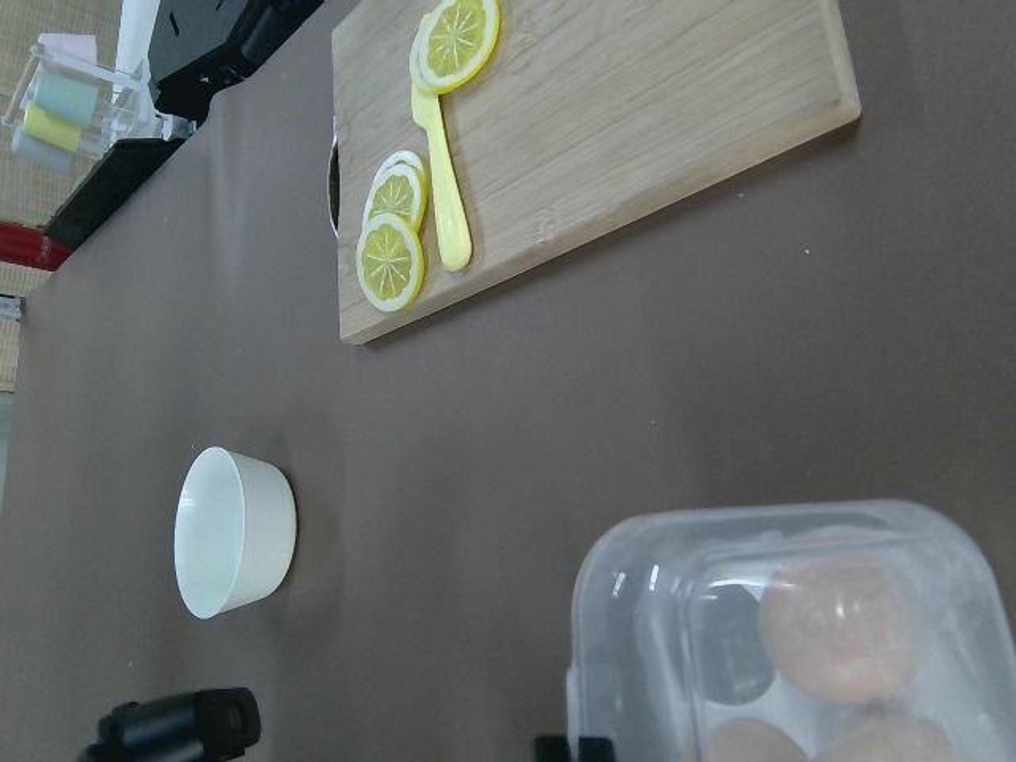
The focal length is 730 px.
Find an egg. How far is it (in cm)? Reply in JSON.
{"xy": [842, 638], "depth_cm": 21.1}
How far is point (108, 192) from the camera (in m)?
0.93
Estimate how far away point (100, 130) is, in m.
1.32
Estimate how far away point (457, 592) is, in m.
0.39
